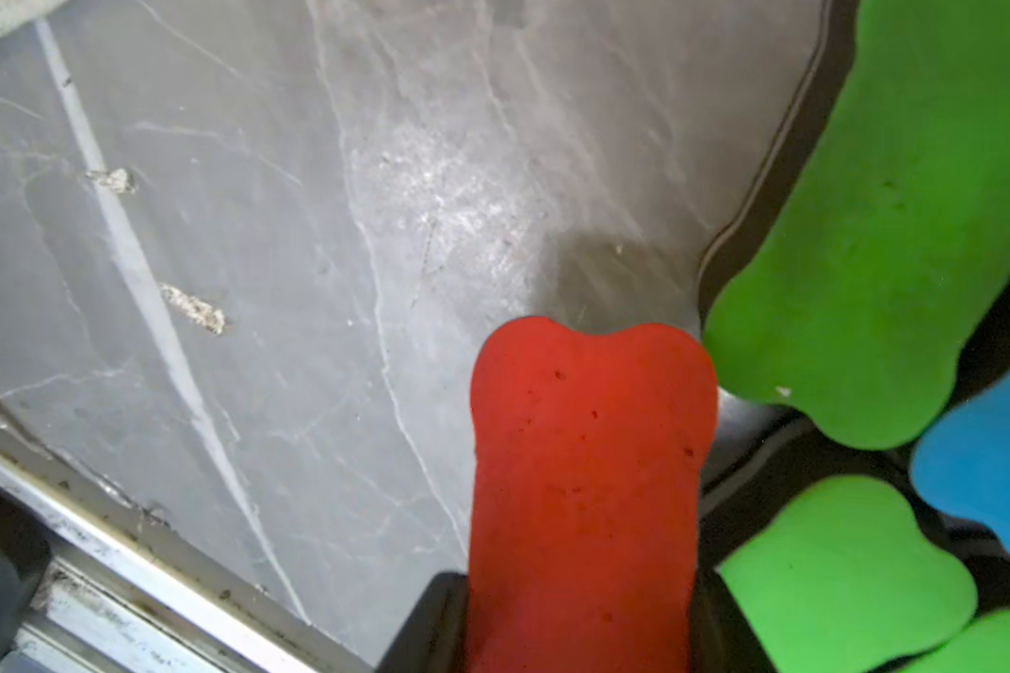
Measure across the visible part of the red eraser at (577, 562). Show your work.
Real size ≈ 3.2 cm
Edges: (468, 559), (695, 567)
Size in pixels = √((695 - 468)² + (567 - 559)²) = 227 px
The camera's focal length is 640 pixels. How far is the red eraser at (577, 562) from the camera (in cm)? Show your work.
Depth = focal length · real size / size in pixels = 640 · 3.2 / 227 = 9.0 cm
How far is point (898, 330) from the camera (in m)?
0.095
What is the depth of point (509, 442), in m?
0.095
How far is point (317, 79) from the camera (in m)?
0.115
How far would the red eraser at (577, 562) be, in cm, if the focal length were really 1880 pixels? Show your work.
Depth = focal length · real size / size in pixels = 1880 · 3.2 / 227 = 26.5 cm
